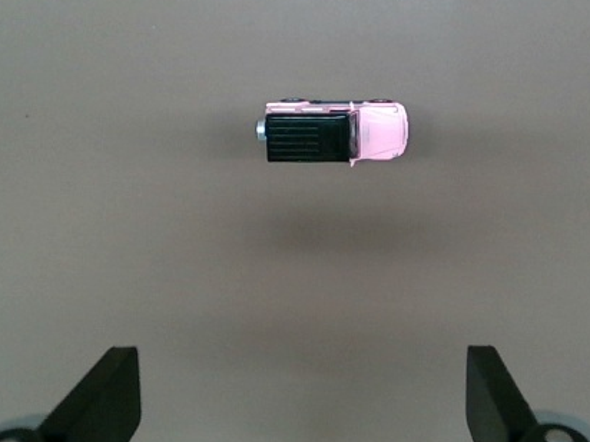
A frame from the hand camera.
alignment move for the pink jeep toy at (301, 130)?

left by 22 millimeters, up by 47 millimeters

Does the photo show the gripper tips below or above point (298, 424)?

above

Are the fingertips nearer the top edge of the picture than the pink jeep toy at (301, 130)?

no

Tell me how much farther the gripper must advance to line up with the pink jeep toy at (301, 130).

307 millimeters

